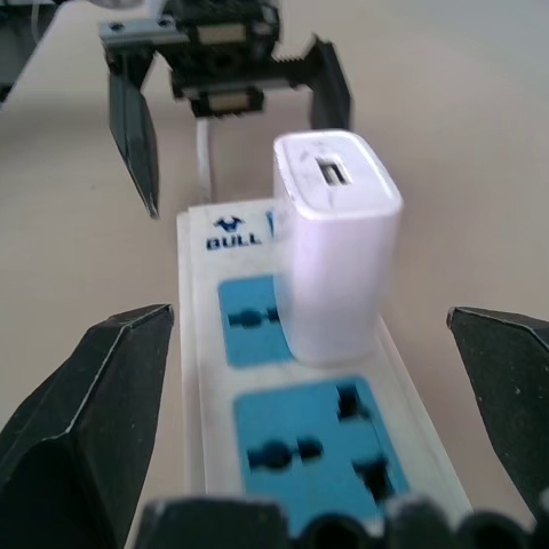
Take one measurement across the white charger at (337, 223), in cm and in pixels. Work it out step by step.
True span ≈ 6.4 cm
Edge pixels: (337, 130), (337, 360)
Span in the image = 360 − 130 = 230 px
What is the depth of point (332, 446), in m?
0.11
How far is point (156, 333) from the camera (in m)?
0.09
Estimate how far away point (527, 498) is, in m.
0.08
